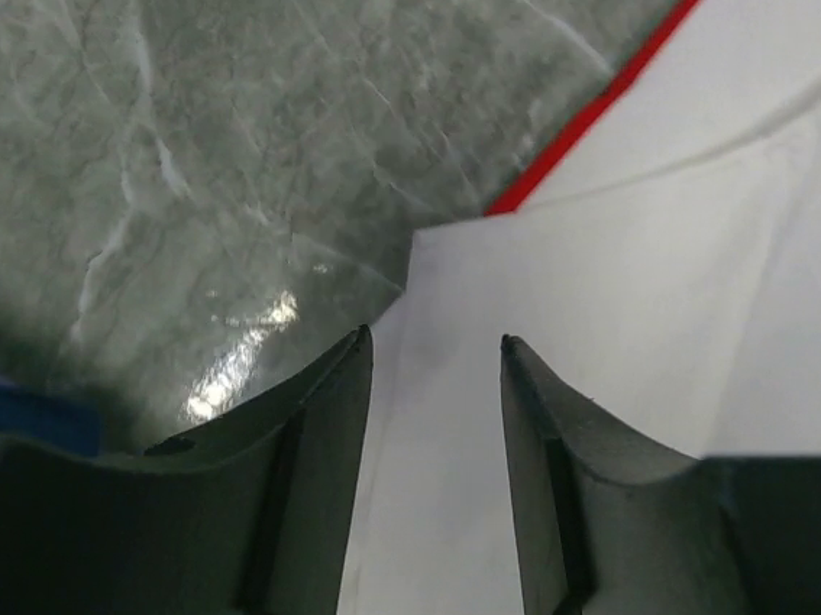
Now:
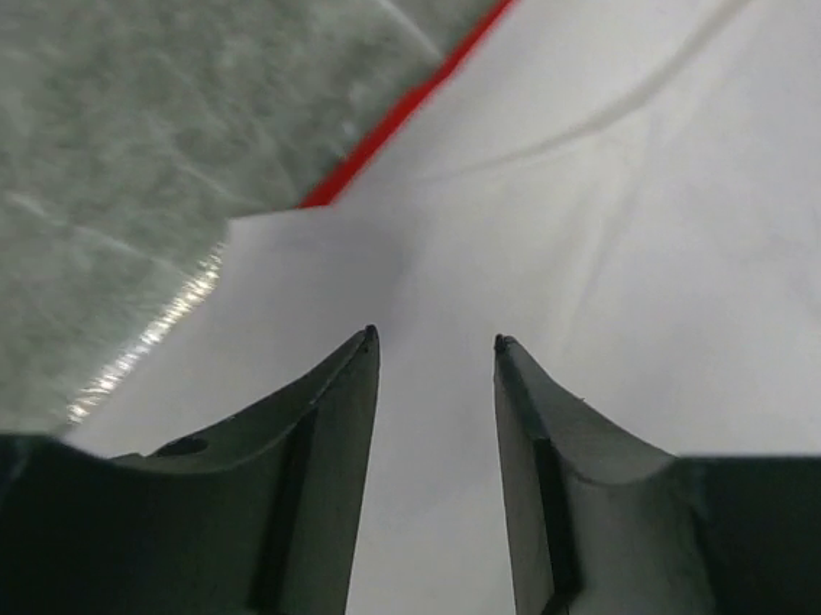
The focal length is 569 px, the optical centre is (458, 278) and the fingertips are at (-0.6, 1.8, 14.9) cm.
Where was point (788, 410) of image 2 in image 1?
out of view
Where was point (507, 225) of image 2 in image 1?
[677, 230]
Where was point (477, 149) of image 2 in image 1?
[649, 158]
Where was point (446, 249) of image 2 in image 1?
[618, 254]
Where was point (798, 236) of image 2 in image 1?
out of view
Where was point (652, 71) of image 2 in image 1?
[819, 77]
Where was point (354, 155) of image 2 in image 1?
[531, 167]
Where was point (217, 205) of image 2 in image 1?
[411, 215]
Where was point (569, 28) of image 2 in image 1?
[736, 39]
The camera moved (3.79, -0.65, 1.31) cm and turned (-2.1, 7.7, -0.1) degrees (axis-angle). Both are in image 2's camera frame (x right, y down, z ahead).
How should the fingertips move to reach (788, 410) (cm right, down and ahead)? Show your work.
Same point in image 1: out of view, so can't triangulate
Depth ≈ 28.2 cm
Right of the camera ≈ 16.6 cm
Down from the camera ≈ 6.6 cm
Offset = (right, down, depth) - fingertips = (16.6, 6.6, 28.2) - (-0.6, 1.8, 14.9) = (17.2, 4.8, 13.3) cm
Between the fingers? no
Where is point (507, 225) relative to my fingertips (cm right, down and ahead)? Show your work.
Same point in image 1: (677, 230)
Lens distortion: small
Without the rotation = (677, 230) rotated by (2.1, -7.7, 0.1) degrees = (594, 212)
Disparity in x = 594 - 507 = 87 px
Pixels from centre = 594 - 458 = 136 px
Depth = (focal length * move right - pixels from centre * move ahead) / disparity = (569 * 3.79 - 136 * 1.31) / 87 = (2156.51 - 178.16) / 87 = 1978.35 / 87 = 22.7 cm
Right of the camera = (x - centre x) * depth / focal length = (507 - 458) * 22.7 / 569 = 2.0 cm
Down from the camera = (y - centre y) * depth / focal length = (225 - 278) * 22.7 / 569 = -2.1 cm
Offset = (right, down, depth) - fingertips = (2.0, -2.1, 22.7) - (-0.6, 1.8, 14.9) = (2.6, -3.9, 7.8) cm
Between the fingers? no
